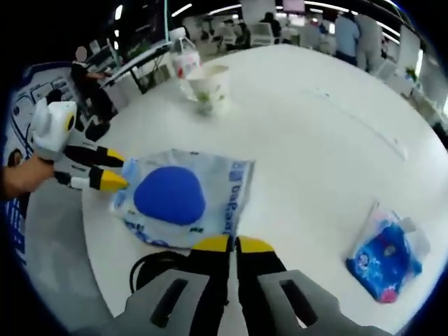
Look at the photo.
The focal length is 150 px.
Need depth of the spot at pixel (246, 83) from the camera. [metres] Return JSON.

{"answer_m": 0.319}

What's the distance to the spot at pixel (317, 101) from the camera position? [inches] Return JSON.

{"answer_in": 9.7}

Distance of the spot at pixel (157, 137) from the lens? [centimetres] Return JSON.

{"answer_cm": 25.6}

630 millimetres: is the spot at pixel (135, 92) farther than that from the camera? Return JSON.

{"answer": true}

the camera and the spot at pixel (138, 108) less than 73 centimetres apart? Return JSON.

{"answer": true}

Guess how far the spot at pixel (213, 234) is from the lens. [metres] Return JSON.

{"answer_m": 0.142}

